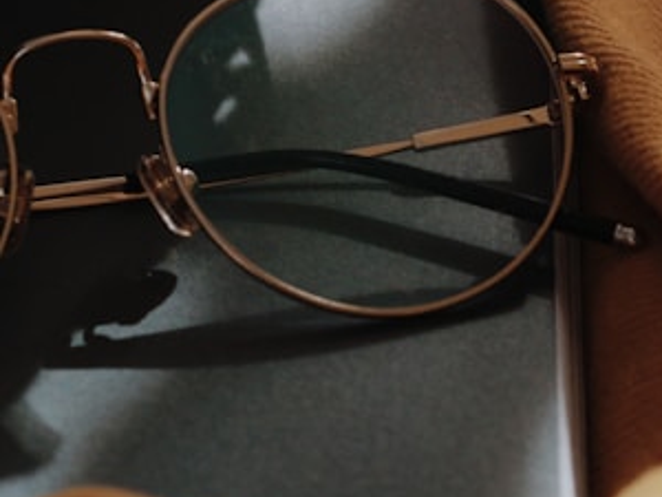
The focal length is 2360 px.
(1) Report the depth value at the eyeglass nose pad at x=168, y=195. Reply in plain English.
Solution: Seen from the camera, the eyeglass nose pad at x=168, y=195 lies at a depth of 0.286 m.
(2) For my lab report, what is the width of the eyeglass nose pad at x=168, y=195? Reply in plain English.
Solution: For the eyeglass nose pad at x=168, y=195, the width is 0.006 m.
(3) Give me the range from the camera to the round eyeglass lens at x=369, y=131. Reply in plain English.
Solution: Looking through the camera, the round eyeglass lens at x=369, y=131 is about 0.294 m away.
